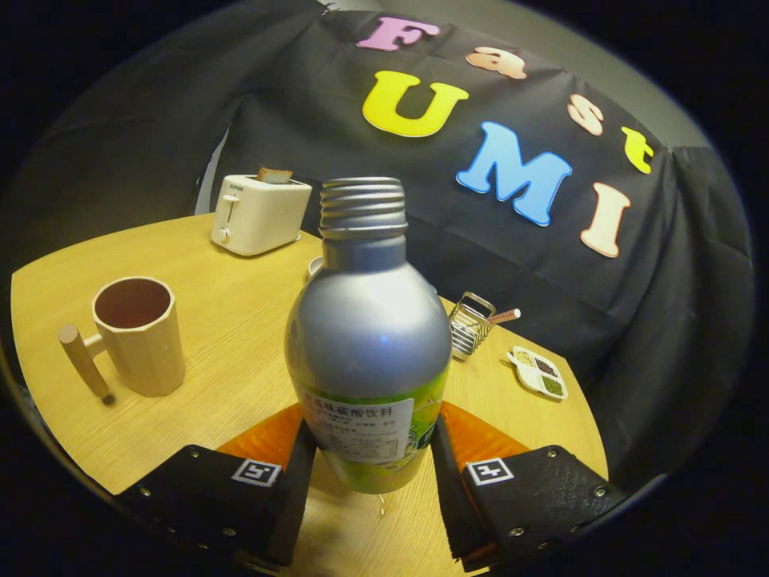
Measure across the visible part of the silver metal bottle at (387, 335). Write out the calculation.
Physical size ≈ 5.6 cm
Edge pixels: (286, 335), (450, 335)
Apparent size = 450 - 286 = 164 px
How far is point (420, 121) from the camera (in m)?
0.58
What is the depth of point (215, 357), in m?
0.26
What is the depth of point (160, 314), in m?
0.20
